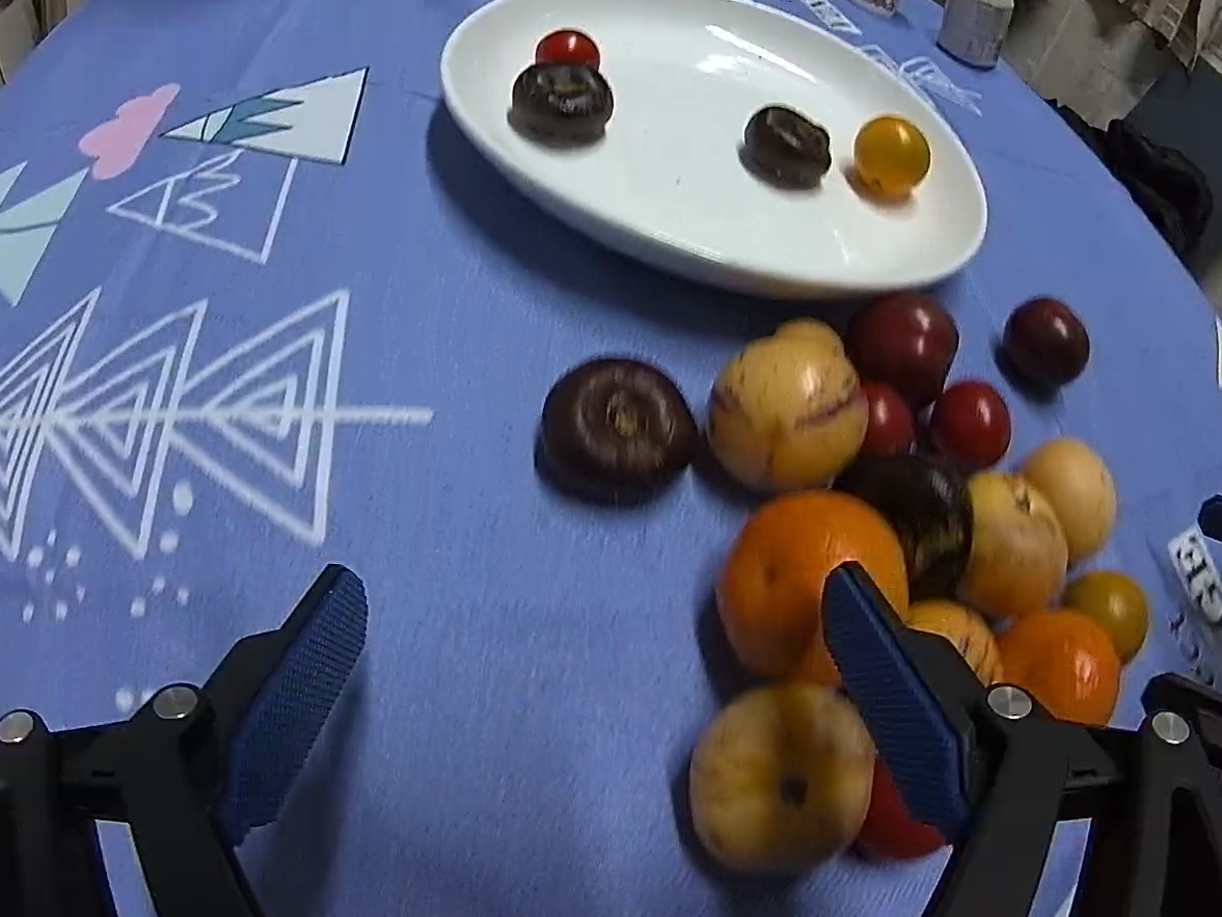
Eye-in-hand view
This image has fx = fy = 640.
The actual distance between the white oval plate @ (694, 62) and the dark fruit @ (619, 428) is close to 259 millimetres.
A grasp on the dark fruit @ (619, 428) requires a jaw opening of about 42 millimetres.
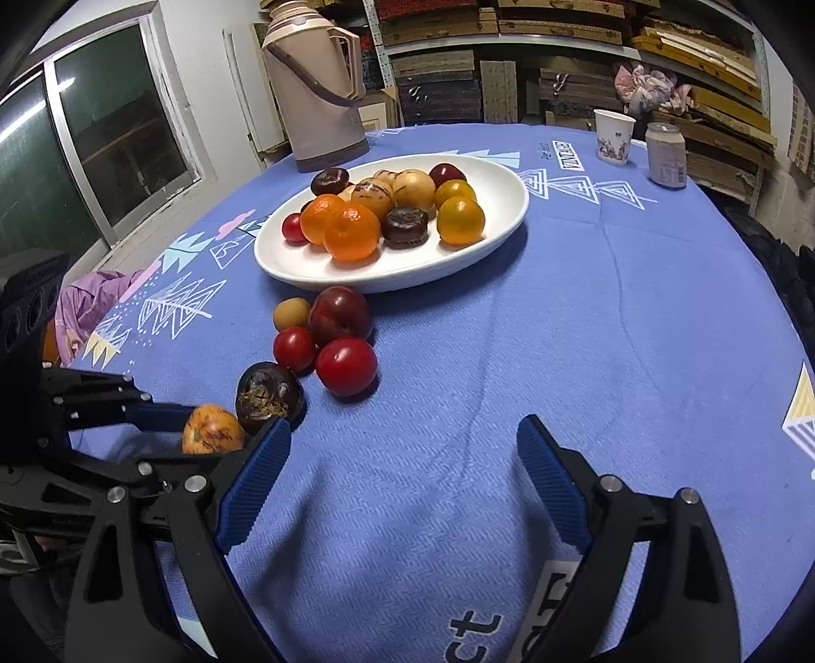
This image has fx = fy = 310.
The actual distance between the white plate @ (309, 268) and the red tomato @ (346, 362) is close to 138 millimetres.
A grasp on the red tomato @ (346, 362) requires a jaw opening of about 31 millimetres.
